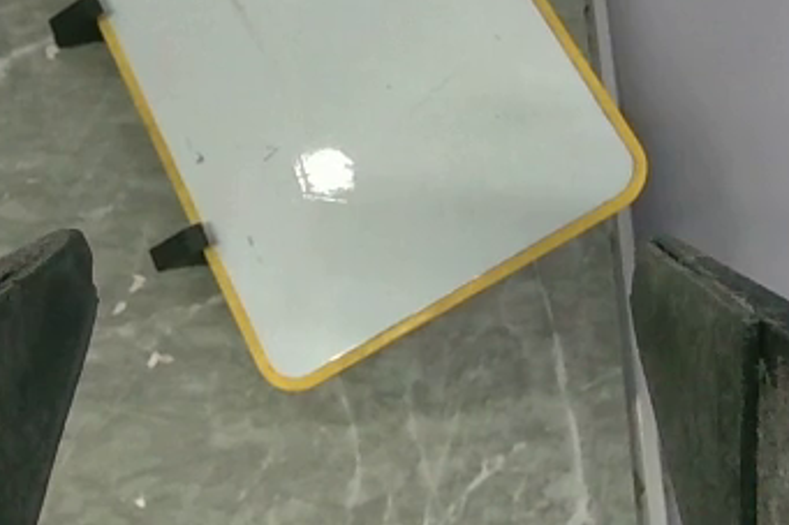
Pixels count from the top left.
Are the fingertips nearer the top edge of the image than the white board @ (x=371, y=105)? No
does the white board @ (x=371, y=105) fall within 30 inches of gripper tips Yes
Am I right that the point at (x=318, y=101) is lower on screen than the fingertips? No
